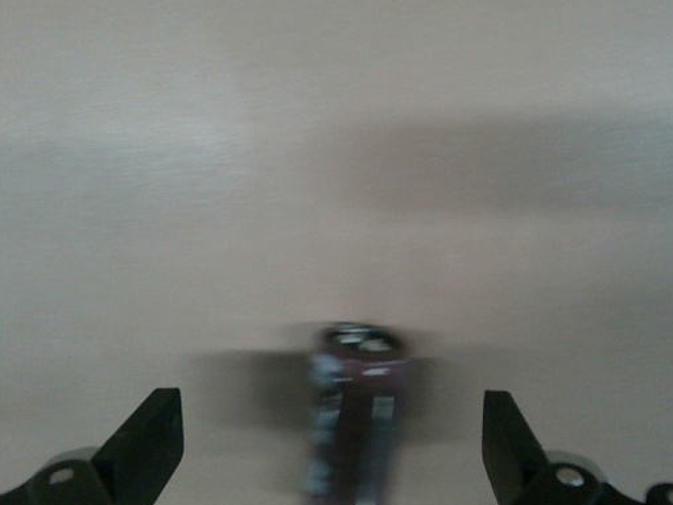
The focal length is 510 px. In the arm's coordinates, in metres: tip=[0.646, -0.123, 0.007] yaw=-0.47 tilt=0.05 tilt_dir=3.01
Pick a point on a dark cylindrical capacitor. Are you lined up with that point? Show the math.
Dark cylindrical capacitor: at (358, 363)
Where the gripper would land: (332, 417)
Error right in the picture ~ 0.009 m
Error up in the picture ~ 0.025 m
Picture right, in the arm's axes = (cos(yaw), sin(yaw)) = (cos(-0.47), sin(-0.47)) = (0.892, -0.453)
Picture up, in the arm's axes = (-sin(yaw), cos(yaw)) = (0.453, 0.892)
Move = error right * picture right + error up * picture up = 0.009 * (0.892, -0.453) + 0.025 * (0.453, 0.892) = (0.019, 0.018) m
New position = tip + move = (0.646, -0.123) + (0.019, 0.018) = (0.665, -0.105) m
Length of the move = sqrt(0.019**2 + 0.018**2) = 0.026 m
Lined up (within 0.02 m)? 0.026 >= 0.02, so no
